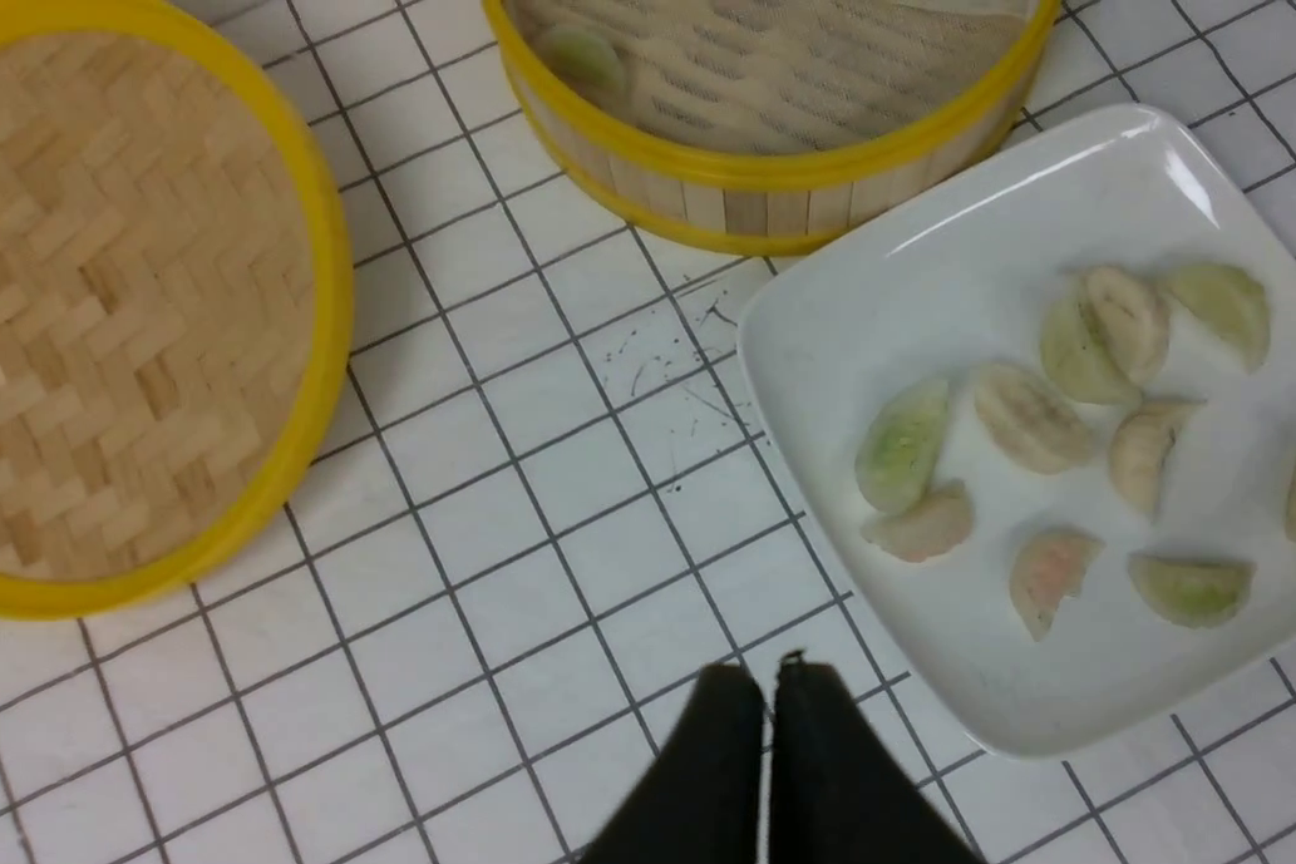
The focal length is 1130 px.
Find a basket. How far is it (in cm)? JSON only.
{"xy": [735, 189], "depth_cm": 46.2}
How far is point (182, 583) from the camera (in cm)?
45.2
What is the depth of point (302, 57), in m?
0.55
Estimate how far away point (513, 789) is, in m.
0.45
